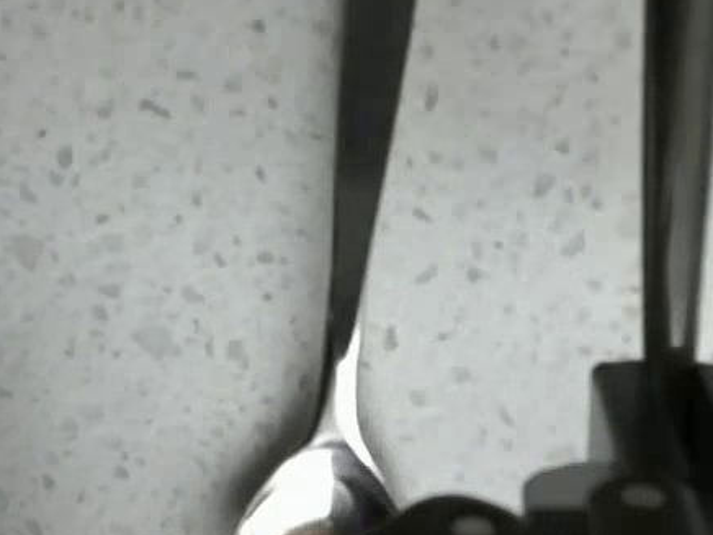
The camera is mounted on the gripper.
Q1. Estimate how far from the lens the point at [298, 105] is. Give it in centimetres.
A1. I'd estimate 19.4 cm.

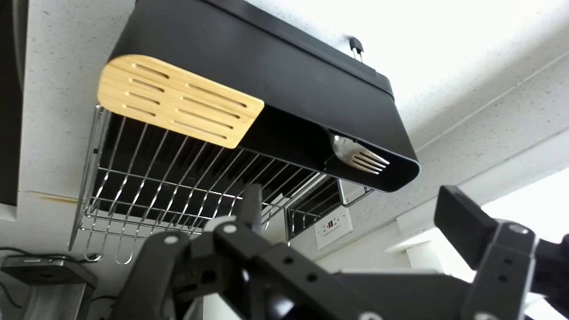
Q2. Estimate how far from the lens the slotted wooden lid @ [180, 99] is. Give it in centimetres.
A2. I'd estimate 23.7 cm.

